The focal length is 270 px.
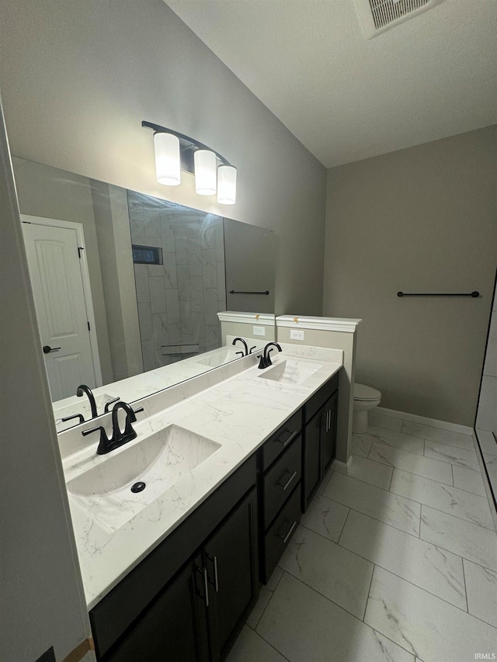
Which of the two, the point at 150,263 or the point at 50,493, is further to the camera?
the point at 150,263

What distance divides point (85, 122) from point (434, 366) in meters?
2.92

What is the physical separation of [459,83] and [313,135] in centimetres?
91

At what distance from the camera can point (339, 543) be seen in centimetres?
148

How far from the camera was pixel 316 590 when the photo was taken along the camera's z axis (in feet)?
4.13

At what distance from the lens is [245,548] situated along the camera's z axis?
0.99 m

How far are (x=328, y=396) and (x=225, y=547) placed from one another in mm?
1077

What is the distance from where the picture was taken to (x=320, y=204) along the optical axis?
8.84ft

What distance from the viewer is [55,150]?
0.86 metres

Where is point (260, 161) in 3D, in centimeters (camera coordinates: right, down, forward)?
(8, -111, 179)

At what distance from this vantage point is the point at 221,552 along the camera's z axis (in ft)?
2.81

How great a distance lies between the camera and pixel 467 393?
2.37m

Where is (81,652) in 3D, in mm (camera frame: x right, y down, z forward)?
(-257, 493, 417)

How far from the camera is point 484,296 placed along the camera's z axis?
220cm

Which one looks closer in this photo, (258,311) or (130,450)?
(130,450)

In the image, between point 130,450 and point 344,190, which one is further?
point 344,190

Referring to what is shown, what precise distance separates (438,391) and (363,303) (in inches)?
41.3

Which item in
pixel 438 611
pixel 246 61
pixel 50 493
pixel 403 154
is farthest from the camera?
pixel 403 154

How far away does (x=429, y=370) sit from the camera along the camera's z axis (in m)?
2.51

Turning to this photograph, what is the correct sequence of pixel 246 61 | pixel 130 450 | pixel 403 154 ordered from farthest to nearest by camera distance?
1. pixel 403 154
2. pixel 246 61
3. pixel 130 450

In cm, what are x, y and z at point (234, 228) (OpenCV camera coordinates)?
(-9, -62, 165)

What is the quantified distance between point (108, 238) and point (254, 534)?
1.26 m

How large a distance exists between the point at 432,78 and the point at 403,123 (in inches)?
16.7
